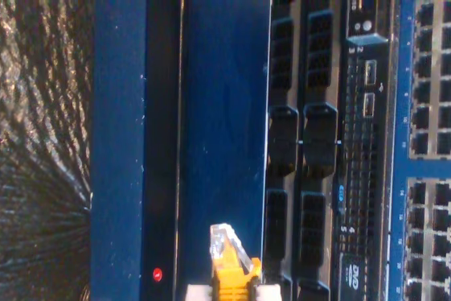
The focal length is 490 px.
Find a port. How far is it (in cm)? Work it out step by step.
Location: (371, 66)
Endpoints: (371, 60), (371, 84)
Apparent size = 84 - 60 = 24 px
Actual size ≈ 1.4 cm
Distance = focal length · actual size / apparent size = 490 · 1.4 / 24 = 28.6 cm
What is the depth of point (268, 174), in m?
0.34
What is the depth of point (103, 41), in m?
0.36
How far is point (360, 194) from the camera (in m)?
0.29
